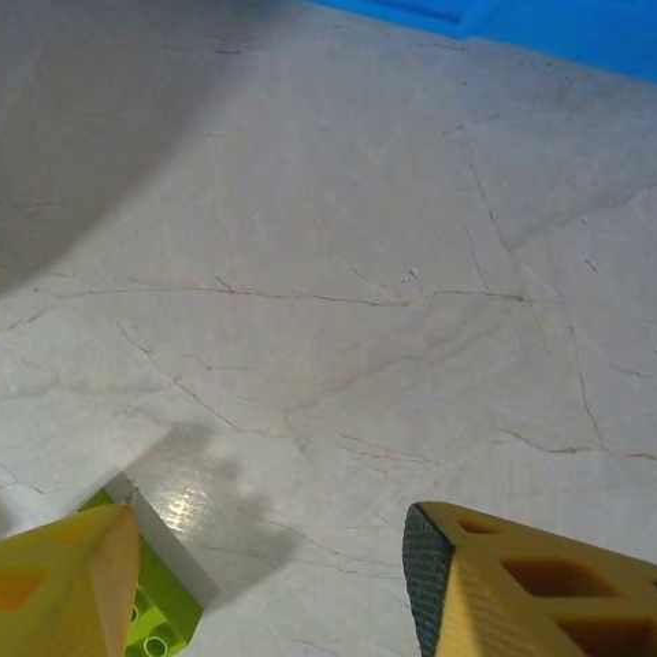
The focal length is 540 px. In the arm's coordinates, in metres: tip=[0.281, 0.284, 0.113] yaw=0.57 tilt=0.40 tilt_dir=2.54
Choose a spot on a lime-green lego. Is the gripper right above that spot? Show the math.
Lime-green lego: pixel (167, 612)
Spot straight below the gripper: (315, 402)
Offset right in the image ≈ -0.053 m
Offset up in the image ≈ -0.077 m
Image right, in the arm's axes = (cos(yaw), sin(yaw)) = (cos(0.57), sin(0.57)) = (0.842, 0.540)
Image up, in the arm's axes = (-sin(yaw), cos(yaw)) = (-0.540, 0.842)
Move = offset right × image right + offset up × image up = -0.053 × (0.842, 0.540) + (-0.077) × (-0.540, 0.842) = (-0.003, -0.093) m
Target = tip + move = (0.281, 0.284) + (-0.003, -0.093) = (0.278, 0.191) m
Length of the move = √((-0.003)² + (-0.093)²) = 0.093 m
Lined up (within 0.02 m)? 0.093 ≥ 0.02, so no
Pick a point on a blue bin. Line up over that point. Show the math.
Blue bin: pixel (648, 40)
Spot straight below the gripper: (315, 402)
Offset right in the image ≈ 0.078 m
Offset up in the image ≈ 0.095 m
Image right, in the arm's axes = (cos(yaw), sin(yaw)) = (cos(0.57), sin(0.57)) = (0.842, 0.540)
Image up, in the arm's axes = (-sin(yaw), cos(yaw)) = (-0.540, 0.842)
Move = offset right × image right + offset up × image up = 0.078 × (0.842, 0.540) + 0.095 × (-0.540, 0.842) = (0.014, 0.122) m
Target = tip + move = (0.281, 0.284) + (0.014, 0.122) = (0.295, 0.406) m
Length of the move = √(0.014² + 0.122²) = 0.123 m
Already lined up (within 0.02 m)? 0.123 ≥ 0.02, so no
